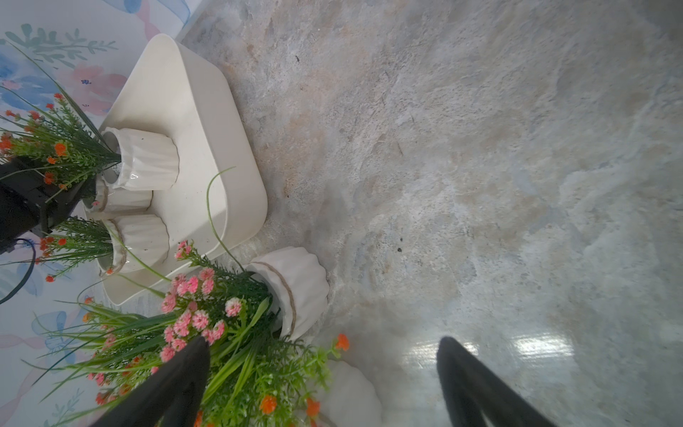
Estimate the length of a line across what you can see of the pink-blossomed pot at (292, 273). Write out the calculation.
True span ≈ 8.6 cm
Edges: (275, 251), (313, 323)
Span in pixels = √((313 − 275)² + (323 − 251)²) = 81 px
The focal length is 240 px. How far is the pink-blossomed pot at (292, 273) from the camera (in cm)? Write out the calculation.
Distance from the camera = focal length × true span / span in pixels = 240 × 8.6 / 81 = 25.5 cm
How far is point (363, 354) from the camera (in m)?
0.28
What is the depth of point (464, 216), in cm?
22.3
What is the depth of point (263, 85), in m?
0.32
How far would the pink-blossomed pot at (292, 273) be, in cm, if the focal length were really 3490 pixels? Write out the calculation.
Distance from the camera = focal length × true span / span in pixels = 3490 × 8.6 / 81 = 370.5 cm
